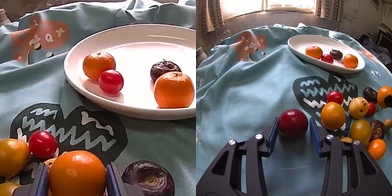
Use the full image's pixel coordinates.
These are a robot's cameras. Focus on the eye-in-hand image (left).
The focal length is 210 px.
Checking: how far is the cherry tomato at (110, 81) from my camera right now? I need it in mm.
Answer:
Approx. 247 millimeters.
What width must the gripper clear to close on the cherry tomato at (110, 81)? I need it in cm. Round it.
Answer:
Approx. 3 centimeters.
